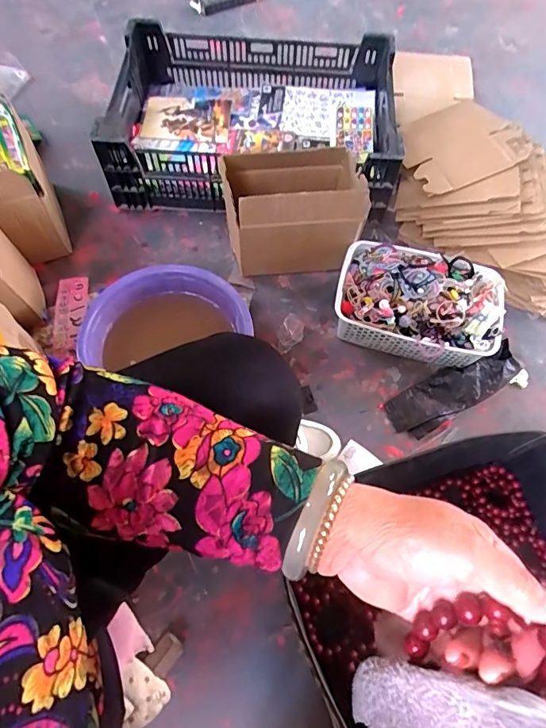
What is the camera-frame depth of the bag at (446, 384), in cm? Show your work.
Edge pixels: (392, 426), (513, 356)
Actual span across the view: about 25.9 cm
Apparent span = sqrt((513 - 392)^2 + (426 - 356)^2) = 140 px
Focal length: about 450 px
Distance = focal length * actual span / apparent span = 450 * 25.9 / 140 = 83.2 cm
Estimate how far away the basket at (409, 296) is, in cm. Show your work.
Edge pixels: (336, 290), (503, 322)
Actual span across the view: about 32.3 cm
Apparent span = sqrt((503 - 336)^2 + (322 - 290)^2) = 170 px
Distance = focal length * actual span / apparent span = 450 * 32.3 / 170 = 85.5 cm
